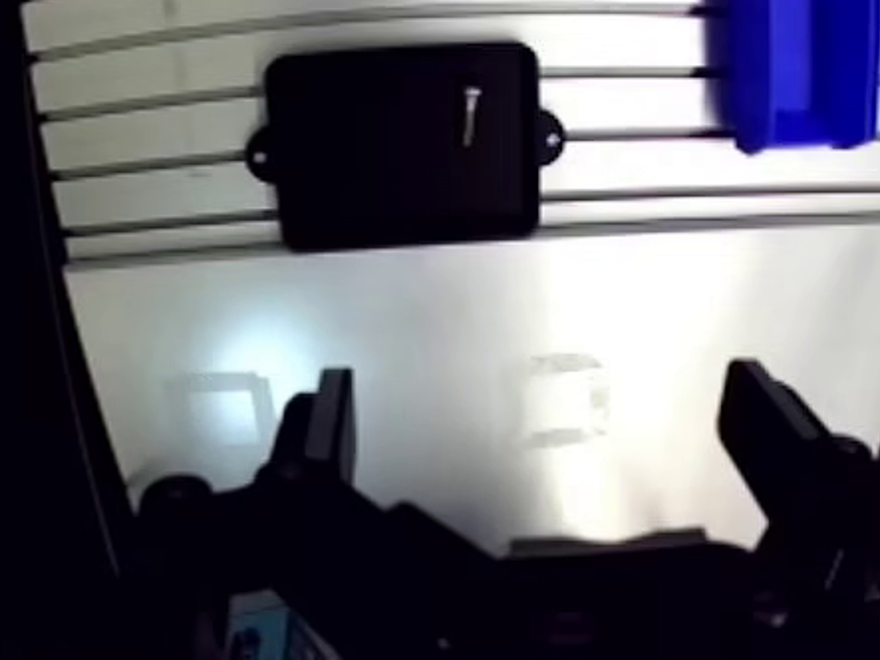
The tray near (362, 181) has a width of 15.3 cm.
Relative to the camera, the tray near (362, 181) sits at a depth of 57.3 cm.
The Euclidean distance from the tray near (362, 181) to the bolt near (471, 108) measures 9.9 cm.
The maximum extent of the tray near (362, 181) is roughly 24.3 cm.
